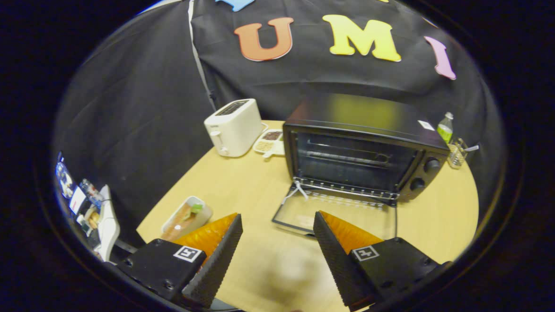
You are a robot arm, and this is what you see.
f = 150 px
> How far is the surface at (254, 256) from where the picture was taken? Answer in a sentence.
The camera is separated from the surface at (254, 256) by 24.3 cm.
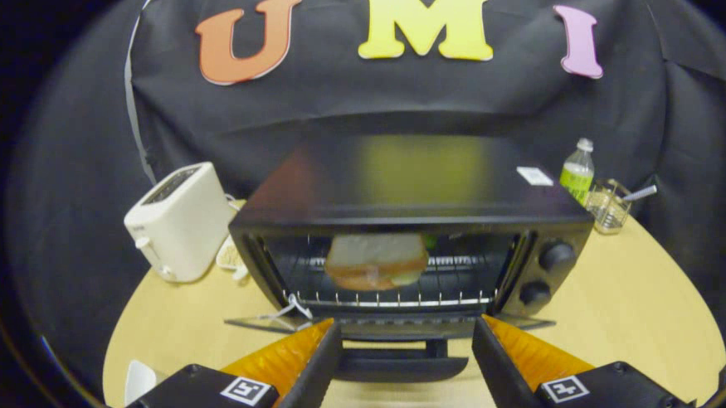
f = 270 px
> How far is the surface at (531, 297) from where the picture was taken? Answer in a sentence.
The camera is separated from the surface at (531, 297) by 20.7 cm.
